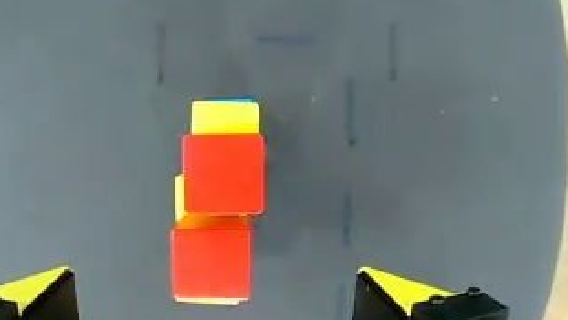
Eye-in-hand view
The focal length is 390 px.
Tell me if the red cube at (223,165) would slide into a 1.6 cm opening without touching the sides.
A) Yes
B) No
B) No
Depth to the red cube at (223,165), please.
A) 14.3 cm
B) 30.2 cm
A) 14.3 cm
